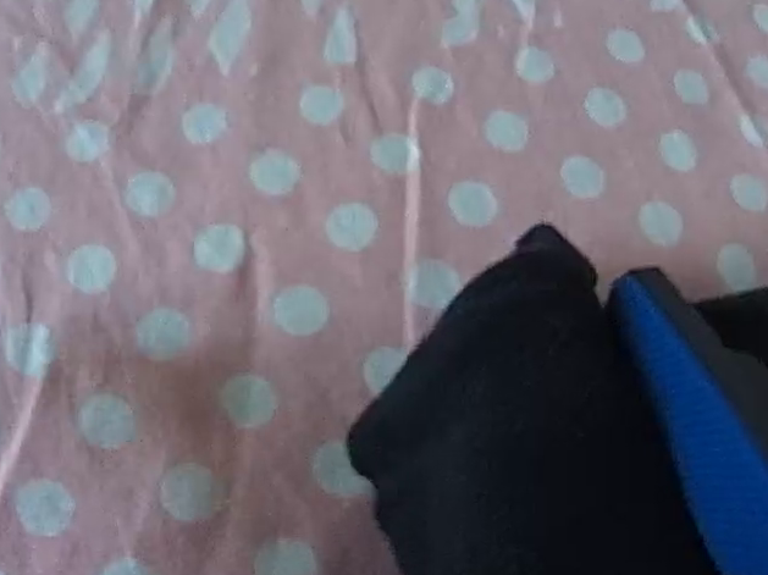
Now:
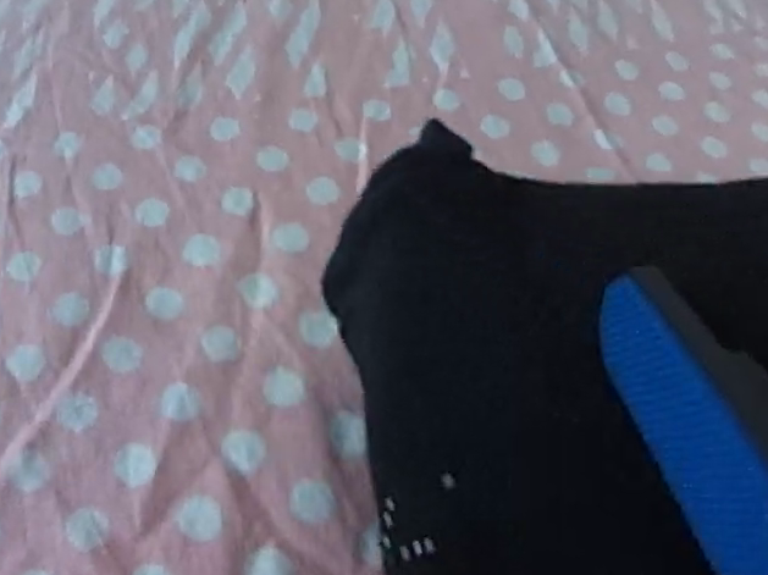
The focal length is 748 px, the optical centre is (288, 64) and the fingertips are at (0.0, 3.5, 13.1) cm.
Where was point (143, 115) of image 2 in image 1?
[85, 103]
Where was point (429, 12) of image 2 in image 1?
out of view
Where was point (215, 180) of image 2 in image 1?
[187, 211]
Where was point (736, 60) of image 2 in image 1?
out of view
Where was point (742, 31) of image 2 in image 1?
out of view
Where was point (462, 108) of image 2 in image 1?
[557, 77]
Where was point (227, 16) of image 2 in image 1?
out of view
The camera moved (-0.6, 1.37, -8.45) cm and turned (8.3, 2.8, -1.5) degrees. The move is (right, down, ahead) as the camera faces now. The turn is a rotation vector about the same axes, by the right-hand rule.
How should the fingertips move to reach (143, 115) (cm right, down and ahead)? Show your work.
Match in image 1: (85, 103)
Lens distortion: small
With the camera's turn undone = (85, 103) rotated by (-8.3, -2.8, 1.5) degrees = (39, 209)
Parallax in x = 39 - 143 = -104 px
Pixels from centre = 39 - 288 = -249 px
Depth = (focal length * move right - pixels from centre * move ahead) / parallax = (748 * (-0.6) - (-249) * (-8.45)) / (-104) = (-448.8 - 2104.05) / (-104) = -2552.85 / (-104) = 24.5 cm
Right of the camera = (x - centre x) * depth / focal length = (143 - 288) * 24.5 / 748 = -4.7 cm
Down from the camera = (y - centre y) * depth / focal length = (115 - 64) * 24.5 / 748 = 1.7 cm
From the fingertips = (right, down, depth) - fingertips = (-4.7, 1.7, 24.5) - (0.0, 3.5, 13.1) = (-4.7, -1.8, 11.4) cm
Between the fingers? no
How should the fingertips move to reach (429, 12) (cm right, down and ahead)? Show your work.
Match in image 1: out of view, so can't triangulate
Estimated depth ~ 28.7 cm
Right of the camera = (x - centre x) * depth / focal length = (429 - 288) * 28.7 / 748 = 5.4 cm
Down from the camera = (y - centre y) * depth / focal length = (12 - 64) * 28.7 / 748 = -2.0 cm
From the fingertips = (right, down, depth) - fingertips = (5.4, -2.0, 28.7) - (0.0, 3.5, 13.1) = (5.4, -5.5, 15.6) cm
Between the fingers? no
